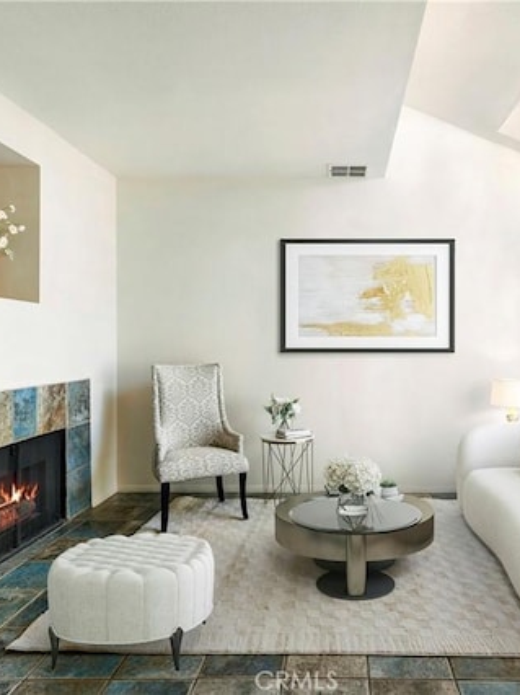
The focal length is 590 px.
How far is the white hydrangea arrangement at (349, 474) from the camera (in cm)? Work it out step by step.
Edge pixels: (324, 474), (381, 477)
Actual span: about 33.1 cm
Span in the image = sqrt((381 - 324)^2 + (477 - 474)^2) = 57 px
Distance from the camera = focal length * actual span / span in the image = 590 * 33.1 / 57 = 342.6 cm
